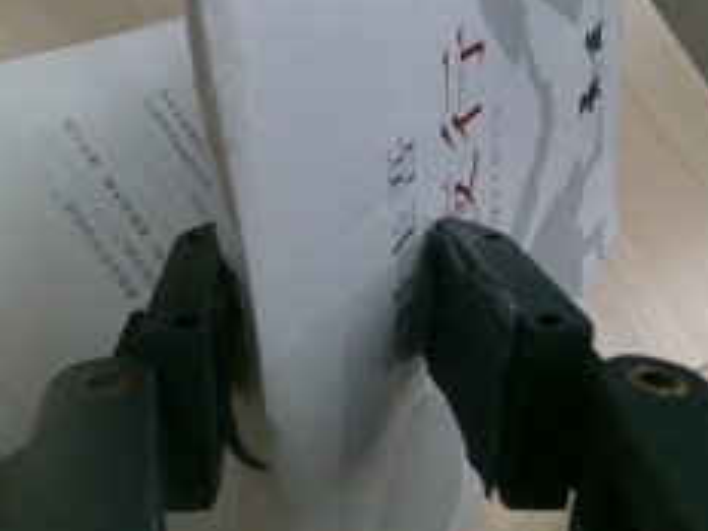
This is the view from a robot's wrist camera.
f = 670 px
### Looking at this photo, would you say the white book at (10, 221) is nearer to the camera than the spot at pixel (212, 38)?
no

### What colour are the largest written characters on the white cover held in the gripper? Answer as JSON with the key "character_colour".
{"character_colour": "red"}

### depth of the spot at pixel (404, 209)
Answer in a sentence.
Along the camera's viewing axis, the spot at pixel (404, 209) is 9.8 cm out.

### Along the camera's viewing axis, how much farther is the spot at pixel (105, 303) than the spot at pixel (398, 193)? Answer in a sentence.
The additional distance from the camera to the spot at pixel (105, 303), beyond the spot at pixel (398, 193), is 7.6 cm.

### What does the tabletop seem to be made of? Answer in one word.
Wood

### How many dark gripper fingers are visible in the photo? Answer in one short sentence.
There are two dark gripper fingers.

